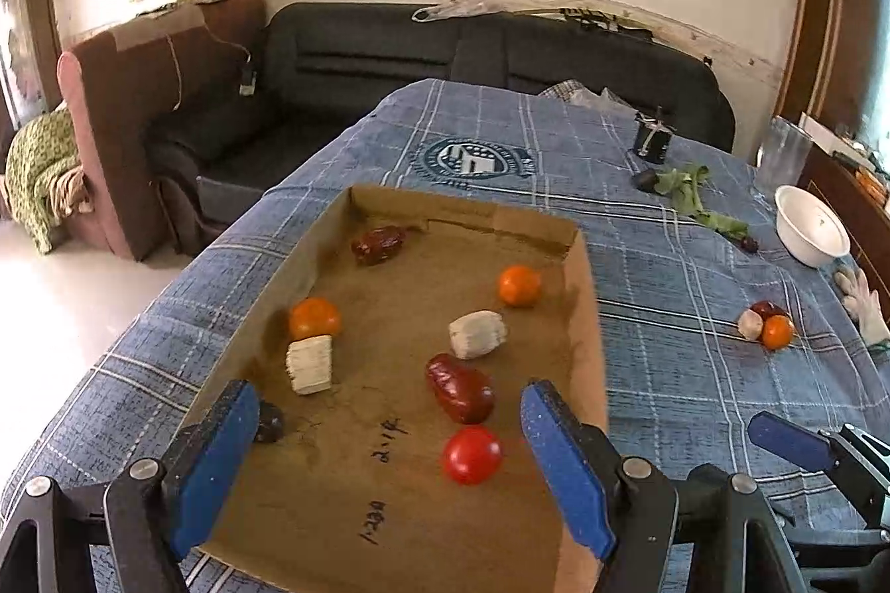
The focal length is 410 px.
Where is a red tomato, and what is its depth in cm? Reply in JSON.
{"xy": [471, 458], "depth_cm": 18.1}
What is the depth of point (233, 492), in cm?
18.4
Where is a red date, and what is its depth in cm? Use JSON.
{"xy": [464, 391], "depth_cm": 20.9}
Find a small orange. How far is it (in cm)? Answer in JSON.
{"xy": [519, 284], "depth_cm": 28.0}
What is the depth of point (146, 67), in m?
1.099
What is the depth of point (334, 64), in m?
1.412
